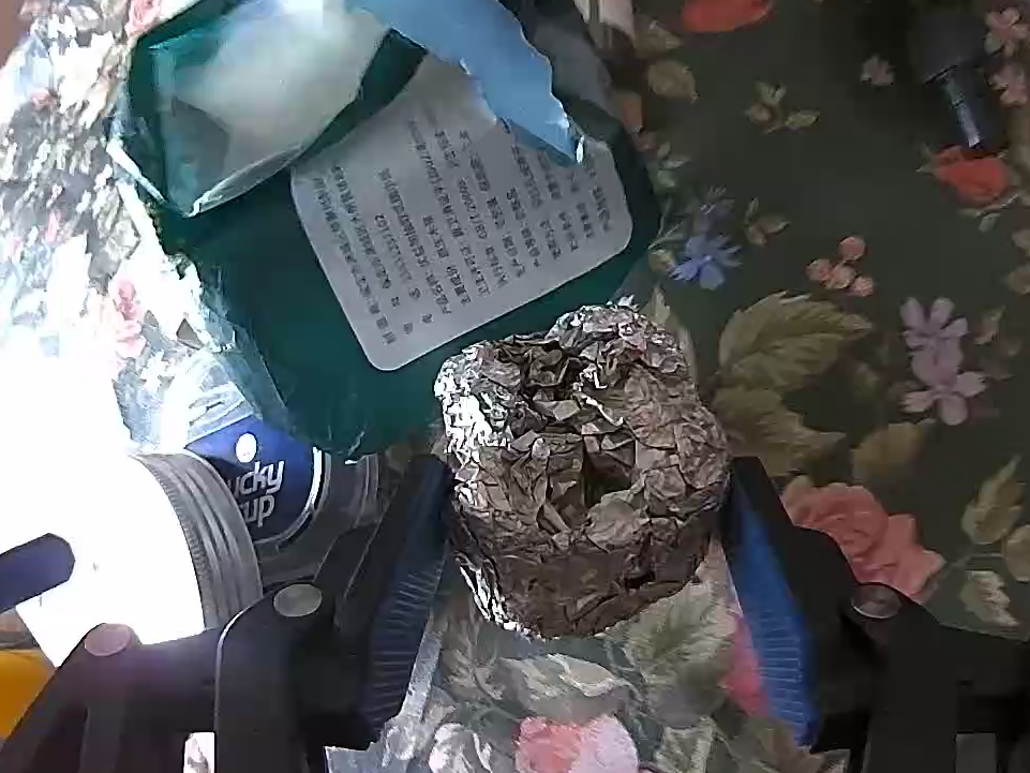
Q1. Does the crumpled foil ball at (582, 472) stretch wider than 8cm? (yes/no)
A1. no

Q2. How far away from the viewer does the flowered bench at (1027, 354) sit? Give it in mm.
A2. 124mm

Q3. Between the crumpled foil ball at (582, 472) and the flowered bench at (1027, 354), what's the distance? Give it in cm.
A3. 10.4cm

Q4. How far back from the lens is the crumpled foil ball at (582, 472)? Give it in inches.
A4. 4.1in

